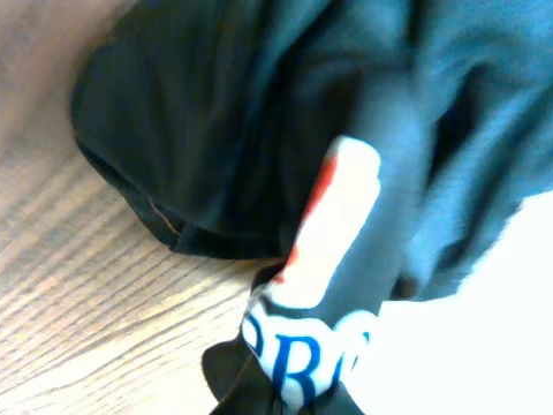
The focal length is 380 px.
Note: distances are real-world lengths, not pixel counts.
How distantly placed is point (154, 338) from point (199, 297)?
0.029 metres

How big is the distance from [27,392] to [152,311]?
0.227ft

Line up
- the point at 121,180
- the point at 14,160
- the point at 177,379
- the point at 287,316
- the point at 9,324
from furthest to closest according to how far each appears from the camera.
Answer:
the point at 177,379 > the point at 9,324 > the point at 14,160 > the point at 121,180 > the point at 287,316

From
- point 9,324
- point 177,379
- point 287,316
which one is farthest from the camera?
point 177,379

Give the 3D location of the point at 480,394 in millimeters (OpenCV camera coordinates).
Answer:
(143, 131, 252)

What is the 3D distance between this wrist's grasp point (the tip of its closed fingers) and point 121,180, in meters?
0.059

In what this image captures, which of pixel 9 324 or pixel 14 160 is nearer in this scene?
pixel 14 160

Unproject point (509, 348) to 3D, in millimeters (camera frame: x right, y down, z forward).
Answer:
(148, 90, 229)

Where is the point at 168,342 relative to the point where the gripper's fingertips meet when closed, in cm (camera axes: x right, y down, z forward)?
(-5.1, 2.6, 7.3)

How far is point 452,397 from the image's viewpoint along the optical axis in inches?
9.69

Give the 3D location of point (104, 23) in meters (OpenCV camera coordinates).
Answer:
(-0.047, -0.050, 0.103)

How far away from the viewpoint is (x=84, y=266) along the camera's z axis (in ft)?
0.458

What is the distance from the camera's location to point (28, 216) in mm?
126

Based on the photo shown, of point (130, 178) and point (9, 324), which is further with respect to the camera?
point (9, 324)

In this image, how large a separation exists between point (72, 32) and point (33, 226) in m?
0.065

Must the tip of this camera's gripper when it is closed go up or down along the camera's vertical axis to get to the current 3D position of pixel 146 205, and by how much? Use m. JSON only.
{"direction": "up", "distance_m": 0.034}

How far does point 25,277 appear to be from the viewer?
0.449 ft

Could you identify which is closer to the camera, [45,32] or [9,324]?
[45,32]

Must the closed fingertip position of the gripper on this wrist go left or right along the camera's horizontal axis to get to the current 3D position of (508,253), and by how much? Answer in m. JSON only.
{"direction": "right", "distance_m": 0.113}

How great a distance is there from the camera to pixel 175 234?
113 millimetres

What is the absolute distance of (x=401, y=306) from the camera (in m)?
0.186

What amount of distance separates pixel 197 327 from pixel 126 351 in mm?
32

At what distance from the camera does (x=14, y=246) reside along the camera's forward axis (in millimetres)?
130

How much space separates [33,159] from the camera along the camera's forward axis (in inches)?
4.61

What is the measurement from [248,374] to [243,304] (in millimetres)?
101

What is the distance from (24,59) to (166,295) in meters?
0.094

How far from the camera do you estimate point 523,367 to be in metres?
0.245
